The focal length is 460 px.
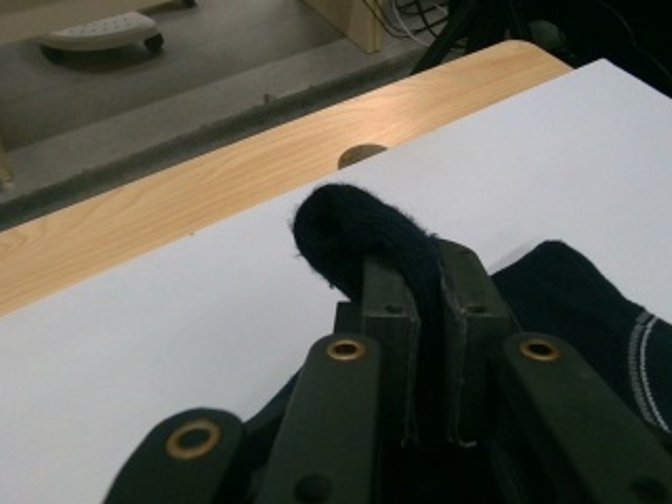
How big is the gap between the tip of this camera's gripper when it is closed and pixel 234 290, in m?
0.189

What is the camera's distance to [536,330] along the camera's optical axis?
23.7 centimetres

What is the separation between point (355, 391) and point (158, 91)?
164.8 centimetres

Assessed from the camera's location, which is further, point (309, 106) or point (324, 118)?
point (309, 106)

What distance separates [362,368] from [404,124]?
36.2 centimetres

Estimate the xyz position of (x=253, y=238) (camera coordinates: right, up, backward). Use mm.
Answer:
(-54, 9, -307)

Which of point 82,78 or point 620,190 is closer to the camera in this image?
point 620,190

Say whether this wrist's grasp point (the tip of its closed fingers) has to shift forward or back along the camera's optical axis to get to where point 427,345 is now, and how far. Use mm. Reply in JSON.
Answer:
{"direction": "back", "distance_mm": 25}

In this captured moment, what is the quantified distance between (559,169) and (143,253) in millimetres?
308

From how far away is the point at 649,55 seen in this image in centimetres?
71.6

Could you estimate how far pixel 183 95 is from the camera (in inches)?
58.62

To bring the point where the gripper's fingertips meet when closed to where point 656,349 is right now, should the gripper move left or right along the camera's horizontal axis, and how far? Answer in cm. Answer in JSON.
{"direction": "right", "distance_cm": 14.4}

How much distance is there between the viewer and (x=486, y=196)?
31.5cm

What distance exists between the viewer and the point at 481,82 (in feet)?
1.419

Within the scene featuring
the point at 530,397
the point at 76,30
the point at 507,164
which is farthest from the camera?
the point at 76,30

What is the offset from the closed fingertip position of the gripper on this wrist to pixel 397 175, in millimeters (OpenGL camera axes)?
(28, 64, -221)

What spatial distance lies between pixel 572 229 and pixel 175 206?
0.943 ft

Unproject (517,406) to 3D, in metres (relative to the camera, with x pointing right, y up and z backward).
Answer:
(0.026, -0.022, -0.062)

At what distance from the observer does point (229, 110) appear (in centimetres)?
142.7

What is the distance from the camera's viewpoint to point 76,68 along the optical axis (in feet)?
5.320

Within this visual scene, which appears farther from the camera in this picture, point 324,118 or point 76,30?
point 76,30

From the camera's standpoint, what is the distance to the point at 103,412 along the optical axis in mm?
243

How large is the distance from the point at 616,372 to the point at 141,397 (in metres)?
0.244

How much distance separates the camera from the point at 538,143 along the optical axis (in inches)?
13.54

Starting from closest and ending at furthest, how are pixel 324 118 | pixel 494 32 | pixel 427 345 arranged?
pixel 427 345
pixel 324 118
pixel 494 32

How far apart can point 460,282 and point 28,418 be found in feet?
0.832

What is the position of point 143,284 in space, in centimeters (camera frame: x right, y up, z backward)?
(-11.8, -2.0, -29.1)
